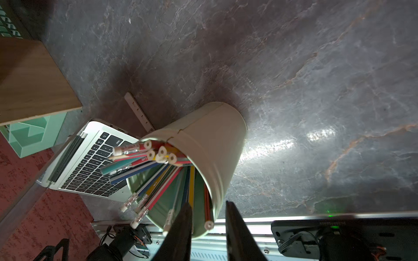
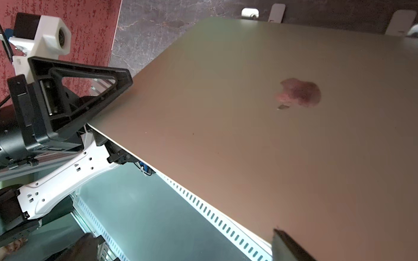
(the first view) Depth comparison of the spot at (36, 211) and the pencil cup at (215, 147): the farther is the spot at (36, 211).
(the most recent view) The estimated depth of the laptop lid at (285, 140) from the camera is 14.4 cm.
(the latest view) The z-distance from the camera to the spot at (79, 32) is 49.5 cm.
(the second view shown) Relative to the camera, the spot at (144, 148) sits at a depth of 14.7 cm.
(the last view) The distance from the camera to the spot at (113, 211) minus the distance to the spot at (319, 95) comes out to 46.5 cm.
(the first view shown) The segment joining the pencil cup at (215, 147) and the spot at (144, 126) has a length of 24.5 cm.
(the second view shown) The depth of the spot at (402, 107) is 15.8 cm.
